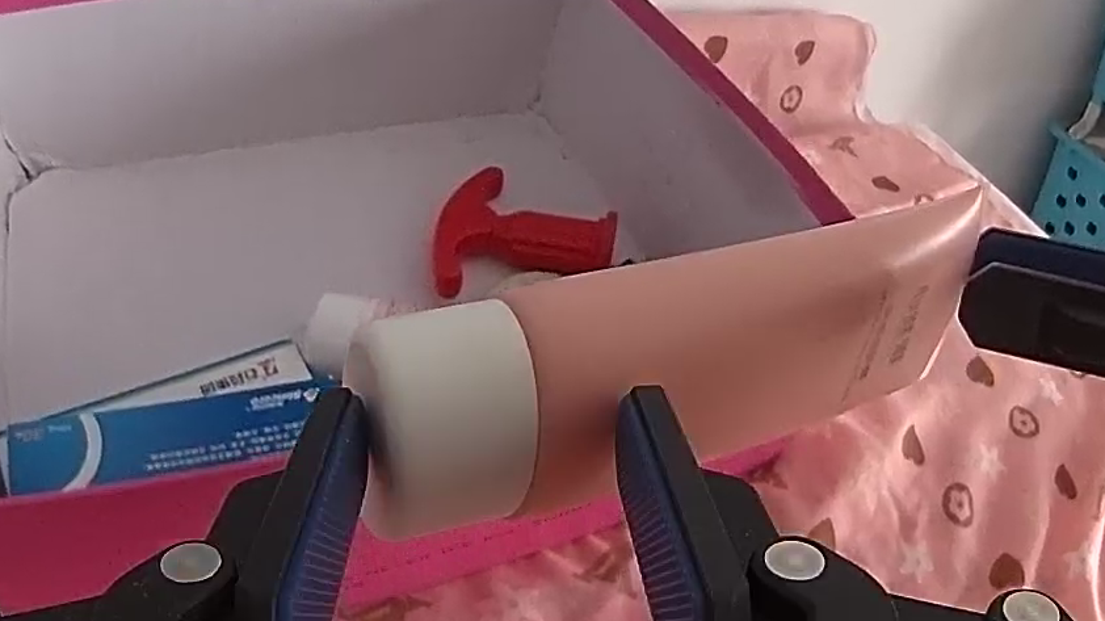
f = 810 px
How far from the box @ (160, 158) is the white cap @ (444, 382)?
31.1 centimetres or so.
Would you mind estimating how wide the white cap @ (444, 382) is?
Roughly 2.4 centimetres.
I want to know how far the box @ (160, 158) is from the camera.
The box @ (160, 158) sits about 37.6 centimetres away.
